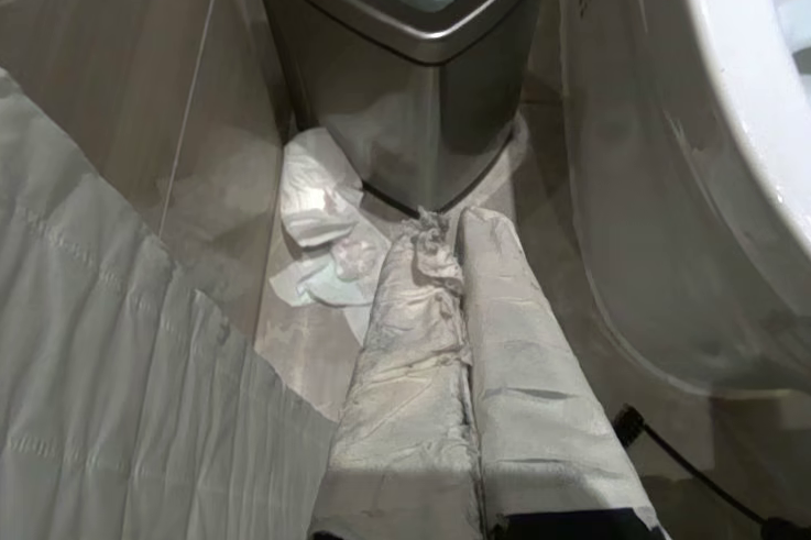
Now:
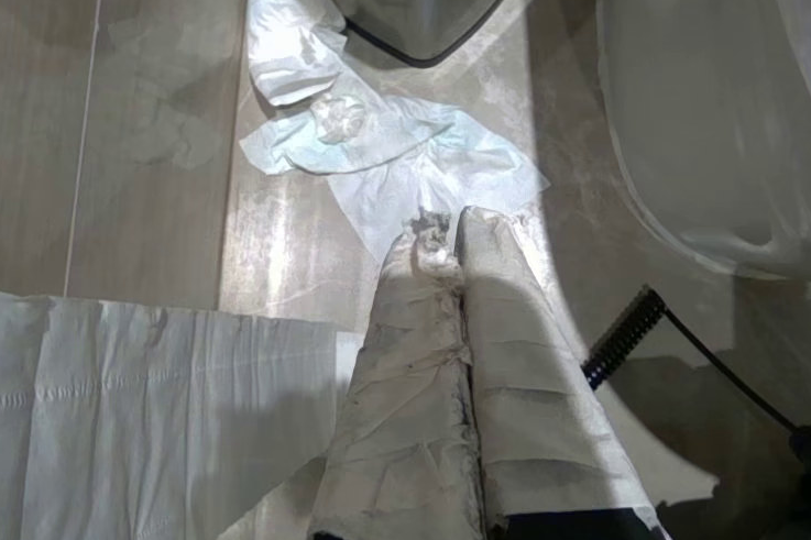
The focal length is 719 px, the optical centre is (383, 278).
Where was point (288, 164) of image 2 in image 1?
[311, 297]
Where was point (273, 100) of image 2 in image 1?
[300, 242]
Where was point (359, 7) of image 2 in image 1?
[373, 172]
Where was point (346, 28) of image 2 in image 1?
[362, 187]
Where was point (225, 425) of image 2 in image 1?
[258, 453]
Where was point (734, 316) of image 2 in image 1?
[712, 436]
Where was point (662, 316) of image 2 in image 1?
[642, 431]
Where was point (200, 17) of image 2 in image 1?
[247, 174]
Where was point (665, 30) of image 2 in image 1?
[619, 184]
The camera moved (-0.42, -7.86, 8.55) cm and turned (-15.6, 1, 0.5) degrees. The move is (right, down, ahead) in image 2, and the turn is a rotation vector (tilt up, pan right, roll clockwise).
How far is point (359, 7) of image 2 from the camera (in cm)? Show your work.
Same point in image 1: (373, 172)
Lens distortion: small
With the camera's turn undone = (373, 172) rotated by (15.6, -1, -0.5) degrees = (357, -42)
Disparity in y = -42 − 7 = -49 px
Pixels from centre = -42 − 278 = -320 px
Depth = (focal length × move down − pixels from centre × move ahead) / disparity = (719 × (-7.86) − (-320) × 8.55) / (-49) = (-5651.34 − (-2736)) / (-49) = -2915.34 / (-49) = 59.5 cm
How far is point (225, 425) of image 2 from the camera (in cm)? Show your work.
Same point in image 1: (258, 453)
Lens distortion: small
With the camera's turn undone = (258, 453) rotated by (15.6, -1, -0.5) degrees = (249, 255)
Disparity in y = 255 − 425 = -170 px
Pixels from centre = 255 − 278 = -23 px
Depth = (focal length × move down − pixels from centre × move ahead) / disparity = (719 × (-7.86) − (-23) × 8.55) / (-170) = (-5651.34 − (-196.65)) / (-170) = -5454.69 / (-170) = 32.1 cm
